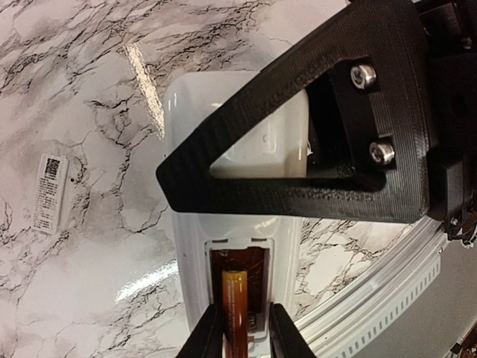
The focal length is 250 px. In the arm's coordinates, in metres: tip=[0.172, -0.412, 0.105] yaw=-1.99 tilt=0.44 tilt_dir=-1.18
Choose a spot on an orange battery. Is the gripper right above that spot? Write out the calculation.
Orange battery: at (234, 297)
Spot straight below the gripper: (245, 315)
Gap right in the picture ≈ -0.007 m
Gap up in the picture ≈ 0.015 m
Picture right, in the arm's axes = (cos(yaw), sin(yaw)) = (cos(-1.99), sin(-1.99)) = (-0.407, -0.913)
Picture up, in the arm's axes = (-sin(yaw), cos(yaw)) = (0.913, -0.407)
Move = gap right * picture right + gap up * picture up = -0.007 * (-0.407, -0.913) + 0.015 * (0.913, -0.407) = (0.017, 0.000) m
Goal = tip + move = (0.172, -0.412) + (0.017, 0.000) = (0.189, -0.412) m
Distance to move = sqrt(0.017^2 + 0.000^2) = 0.017 m
Lined up (within 0.02 m)? 0.017 < 0.02, so yes
